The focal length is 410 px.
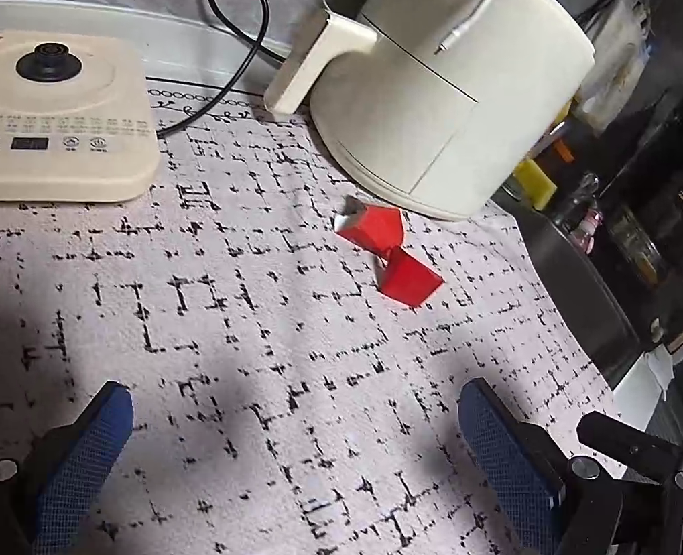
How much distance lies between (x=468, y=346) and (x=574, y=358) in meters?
0.190

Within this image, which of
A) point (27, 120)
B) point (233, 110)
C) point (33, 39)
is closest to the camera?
point (27, 120)

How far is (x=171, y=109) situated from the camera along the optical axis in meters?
0.327

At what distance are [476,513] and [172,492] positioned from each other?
0.609 feet

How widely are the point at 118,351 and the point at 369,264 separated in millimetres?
204

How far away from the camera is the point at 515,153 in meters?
0.378

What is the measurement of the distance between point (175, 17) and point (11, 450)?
1.375 feet

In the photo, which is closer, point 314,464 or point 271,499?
point 271,499

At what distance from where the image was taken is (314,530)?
171 mm

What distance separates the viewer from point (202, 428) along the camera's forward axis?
176 mm

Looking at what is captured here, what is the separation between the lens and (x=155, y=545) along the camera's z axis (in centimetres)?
13.1

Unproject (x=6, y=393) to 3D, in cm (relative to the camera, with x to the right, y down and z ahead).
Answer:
(-14.4, 5.3, 13.1)

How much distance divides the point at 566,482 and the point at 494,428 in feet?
0.086

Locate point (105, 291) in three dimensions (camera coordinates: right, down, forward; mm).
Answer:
(-123, 8, 191)

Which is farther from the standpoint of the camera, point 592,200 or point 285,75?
point 592,200

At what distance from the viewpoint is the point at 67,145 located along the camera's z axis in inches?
7.87

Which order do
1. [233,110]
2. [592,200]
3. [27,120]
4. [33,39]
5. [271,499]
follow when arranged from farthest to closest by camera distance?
1. [592,200]
2. [233,110]
3. [33,39]
4. [27,120]
5. [271,499]

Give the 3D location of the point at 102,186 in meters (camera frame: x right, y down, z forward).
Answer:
(-0.134, -0.052, 0.201)

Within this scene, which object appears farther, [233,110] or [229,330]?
[233,110]

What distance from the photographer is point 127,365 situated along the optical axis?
17.5 cm

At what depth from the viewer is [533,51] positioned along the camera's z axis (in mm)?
277

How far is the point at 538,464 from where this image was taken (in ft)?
0.251

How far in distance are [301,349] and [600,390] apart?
15.06 inches
